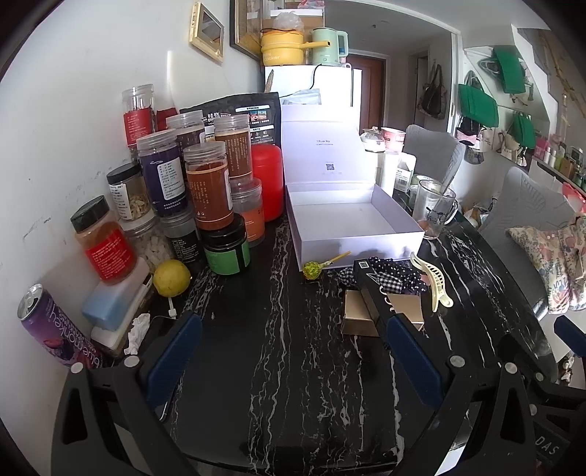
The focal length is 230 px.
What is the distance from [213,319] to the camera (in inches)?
11.09

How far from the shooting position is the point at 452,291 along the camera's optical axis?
30.5cm

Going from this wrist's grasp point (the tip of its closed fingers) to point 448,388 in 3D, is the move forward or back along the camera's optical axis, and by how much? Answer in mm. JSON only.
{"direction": "back", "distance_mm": 81}

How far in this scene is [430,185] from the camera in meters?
0.408

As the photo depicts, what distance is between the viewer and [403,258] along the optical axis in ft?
1.222

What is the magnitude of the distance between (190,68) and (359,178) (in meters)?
0.526

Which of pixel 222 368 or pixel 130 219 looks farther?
pixel 130 219

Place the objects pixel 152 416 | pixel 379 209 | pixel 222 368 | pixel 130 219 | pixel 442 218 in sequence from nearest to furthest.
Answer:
pixel 152 416, pixel 222 368, pixel 130 219, pixel 442 218, pixel 379 209

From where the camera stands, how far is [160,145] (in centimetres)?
22.8

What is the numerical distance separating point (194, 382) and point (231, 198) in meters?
0.253

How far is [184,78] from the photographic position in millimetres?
381

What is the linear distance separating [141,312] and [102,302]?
2.67 inches

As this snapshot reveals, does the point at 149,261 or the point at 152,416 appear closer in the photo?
the point at 152,416

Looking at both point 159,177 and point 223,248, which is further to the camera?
point 223,248

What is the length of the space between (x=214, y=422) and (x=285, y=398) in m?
0.082

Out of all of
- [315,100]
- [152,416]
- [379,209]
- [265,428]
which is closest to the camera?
[152,416]

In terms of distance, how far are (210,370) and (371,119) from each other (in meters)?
4.282

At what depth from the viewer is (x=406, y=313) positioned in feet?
0.773

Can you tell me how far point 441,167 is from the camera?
27.01 inches

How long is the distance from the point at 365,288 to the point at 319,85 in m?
1.120

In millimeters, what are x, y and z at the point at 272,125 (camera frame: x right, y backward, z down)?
(-46, -485, -295)

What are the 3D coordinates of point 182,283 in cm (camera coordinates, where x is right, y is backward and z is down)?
(-15.8, -29.6, 5.2)

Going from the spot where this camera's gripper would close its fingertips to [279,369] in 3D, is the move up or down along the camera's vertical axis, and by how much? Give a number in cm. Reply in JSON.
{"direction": "down", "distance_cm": 10.2}

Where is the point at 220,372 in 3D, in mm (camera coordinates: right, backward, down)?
(-82, -220, 143)

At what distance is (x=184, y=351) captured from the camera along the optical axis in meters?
0.084

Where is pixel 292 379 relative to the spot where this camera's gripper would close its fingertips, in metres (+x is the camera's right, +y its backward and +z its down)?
(0.001, -0.087, 0.110)

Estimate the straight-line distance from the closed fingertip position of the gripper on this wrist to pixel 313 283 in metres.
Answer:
0.209
